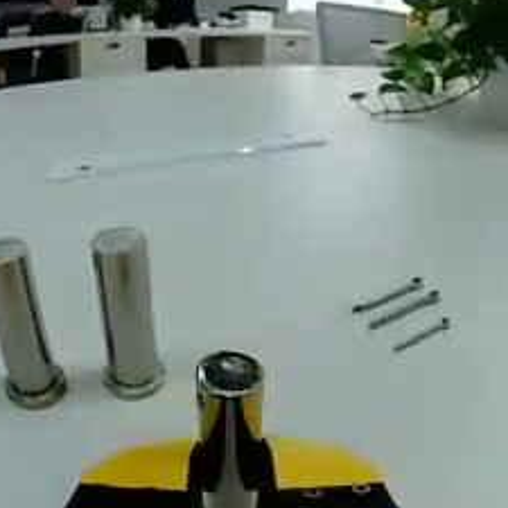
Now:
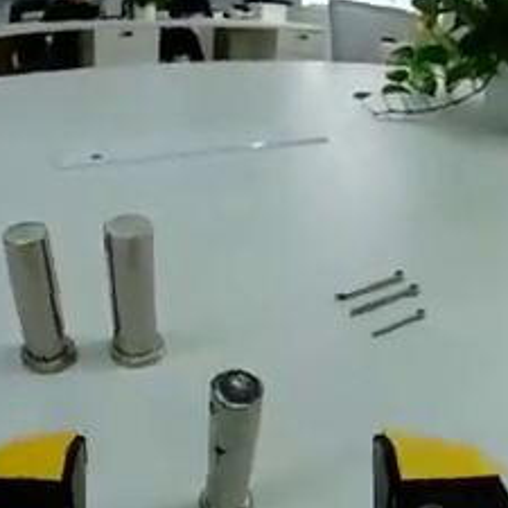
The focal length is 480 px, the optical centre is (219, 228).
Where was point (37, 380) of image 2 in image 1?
[25, 416]
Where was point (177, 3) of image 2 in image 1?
[162, 13]
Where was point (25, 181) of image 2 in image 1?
[11, 196]
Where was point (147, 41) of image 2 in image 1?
[134, 52]
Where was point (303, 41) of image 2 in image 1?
[291, 47]
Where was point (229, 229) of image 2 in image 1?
[228, 239]
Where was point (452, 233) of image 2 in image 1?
[463, 235]
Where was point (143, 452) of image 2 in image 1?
hidden
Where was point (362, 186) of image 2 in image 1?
[365, 189]
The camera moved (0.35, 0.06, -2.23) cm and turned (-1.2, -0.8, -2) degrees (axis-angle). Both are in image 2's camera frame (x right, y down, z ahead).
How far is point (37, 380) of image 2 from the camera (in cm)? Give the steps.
In image 1: (25, 416)
Lens distortion: too large to triangulate
Estimated depth ≈ 19.2 cm
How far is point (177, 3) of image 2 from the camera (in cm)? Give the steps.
In image 1: (162, 13)
Lens distortion: too large to triangulate
Estimated depth ≈ 349.1 cm
